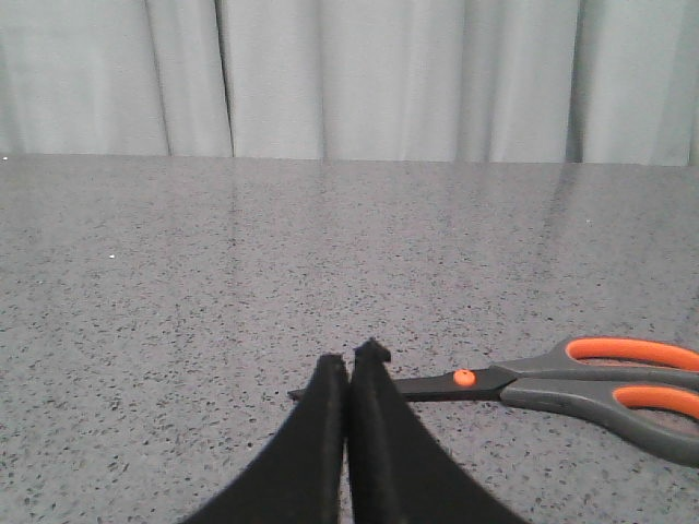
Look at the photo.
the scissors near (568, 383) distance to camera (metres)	0.248
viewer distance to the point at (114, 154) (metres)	0.596
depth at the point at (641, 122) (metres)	0.626
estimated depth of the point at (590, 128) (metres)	0.640
